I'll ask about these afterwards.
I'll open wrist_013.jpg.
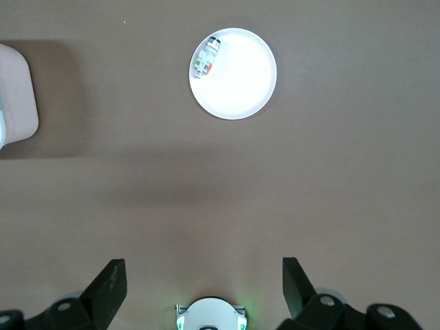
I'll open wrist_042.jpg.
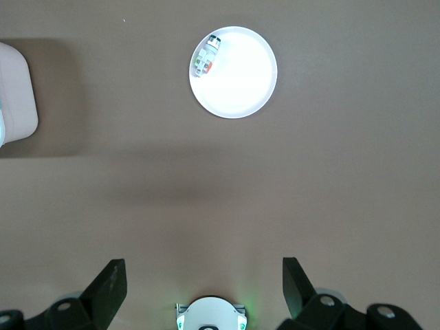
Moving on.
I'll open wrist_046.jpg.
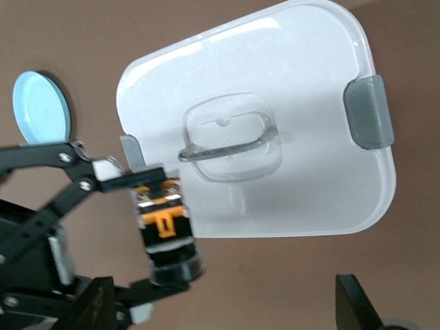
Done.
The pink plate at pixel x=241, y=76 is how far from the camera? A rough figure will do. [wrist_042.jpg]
57 cm
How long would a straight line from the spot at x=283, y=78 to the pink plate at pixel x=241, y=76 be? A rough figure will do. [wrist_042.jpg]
9 cm
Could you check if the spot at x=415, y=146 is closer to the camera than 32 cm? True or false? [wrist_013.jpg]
false
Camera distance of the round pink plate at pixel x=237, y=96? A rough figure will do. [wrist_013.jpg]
58 cm
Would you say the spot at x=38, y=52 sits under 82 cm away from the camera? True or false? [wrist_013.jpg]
true
